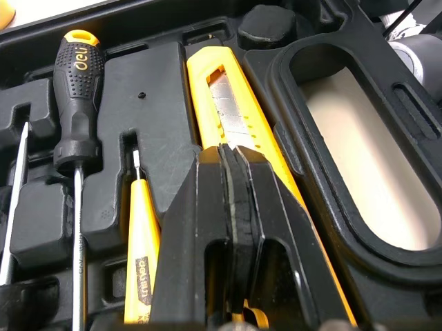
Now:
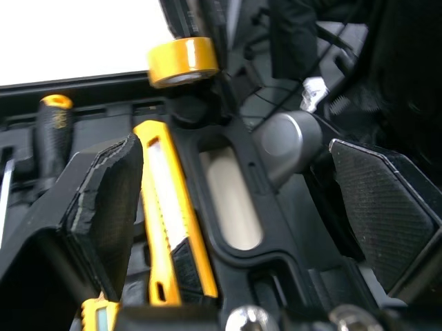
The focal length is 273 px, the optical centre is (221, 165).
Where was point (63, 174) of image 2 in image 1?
on the gripper
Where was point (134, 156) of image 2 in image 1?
on the gripper
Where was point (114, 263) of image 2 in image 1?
on the gripper
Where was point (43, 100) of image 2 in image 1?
[60, 35]
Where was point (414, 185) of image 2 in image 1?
on the gripper
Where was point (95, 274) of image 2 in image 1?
on the gripper
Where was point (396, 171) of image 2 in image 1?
on the gripper
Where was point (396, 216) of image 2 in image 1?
on the gripper
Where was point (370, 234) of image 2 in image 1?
on the gripper
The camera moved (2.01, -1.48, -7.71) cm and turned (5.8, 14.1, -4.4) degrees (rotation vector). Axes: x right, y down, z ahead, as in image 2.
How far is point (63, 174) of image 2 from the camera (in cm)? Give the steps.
Same point in image 1: it moves with the camera, so can't triangulate
Depth by eye ≈ 6.5 cm
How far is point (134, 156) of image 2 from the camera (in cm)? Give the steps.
Same point in image 1: it moves with the camera, so can't triangulate
Depth by eye ≈ 8.8 cm
